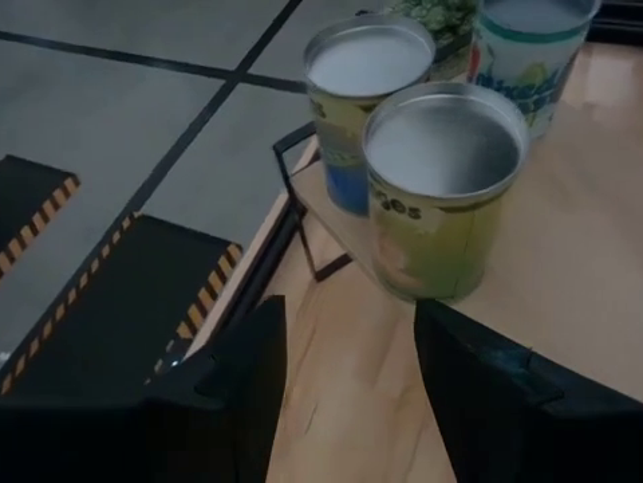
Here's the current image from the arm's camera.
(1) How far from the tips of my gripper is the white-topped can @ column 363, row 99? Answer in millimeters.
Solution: around 127 mm
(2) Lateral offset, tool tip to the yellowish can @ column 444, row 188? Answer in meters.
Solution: right 0.037 m
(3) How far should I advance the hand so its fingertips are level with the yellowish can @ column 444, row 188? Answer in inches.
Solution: around 2.6 in
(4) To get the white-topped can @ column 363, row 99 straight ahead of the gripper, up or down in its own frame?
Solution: up
